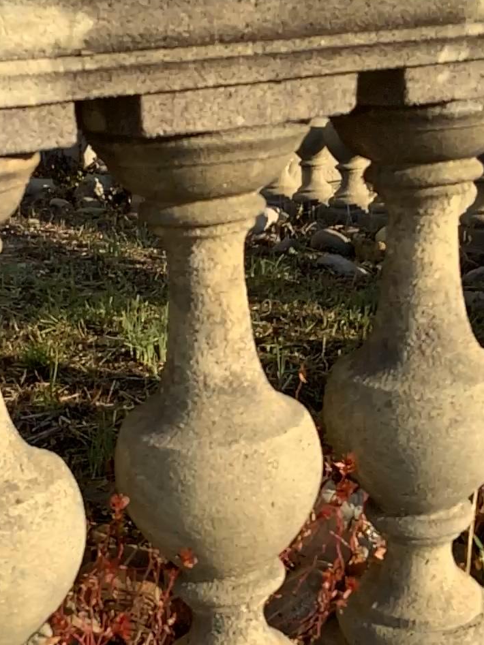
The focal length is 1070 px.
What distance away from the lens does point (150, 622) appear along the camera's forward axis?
1.13 metres

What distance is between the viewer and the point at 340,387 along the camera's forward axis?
1.16m

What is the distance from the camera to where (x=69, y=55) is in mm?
769

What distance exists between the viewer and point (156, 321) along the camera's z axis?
219 cm

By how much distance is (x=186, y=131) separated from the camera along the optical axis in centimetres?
89

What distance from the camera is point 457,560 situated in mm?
1333

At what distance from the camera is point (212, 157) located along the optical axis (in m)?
0.92

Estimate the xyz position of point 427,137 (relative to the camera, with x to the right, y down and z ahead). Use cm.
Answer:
(17, -17, 105)

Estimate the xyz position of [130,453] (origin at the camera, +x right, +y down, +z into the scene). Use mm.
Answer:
(-104, 123, 995)

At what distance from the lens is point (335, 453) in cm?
126

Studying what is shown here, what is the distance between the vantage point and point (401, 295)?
1.13 metres
